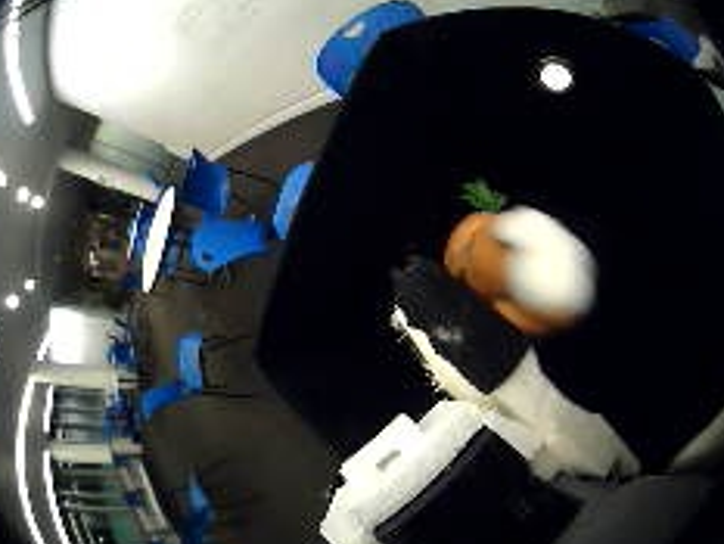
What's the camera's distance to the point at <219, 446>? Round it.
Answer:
approximately 180 centimeters
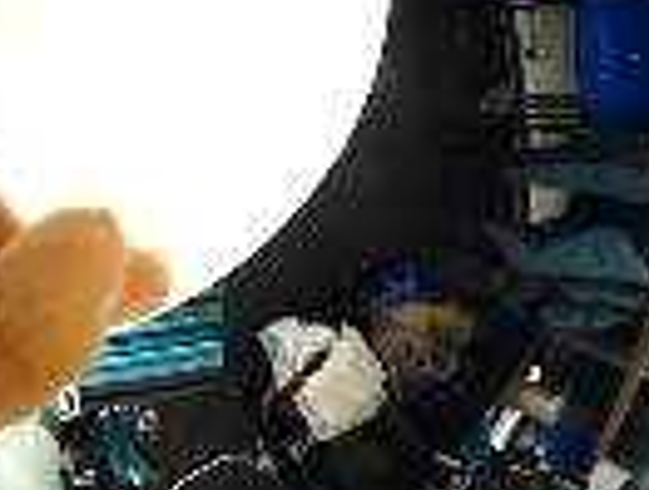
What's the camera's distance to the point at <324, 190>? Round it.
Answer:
approximately 141 centimeters
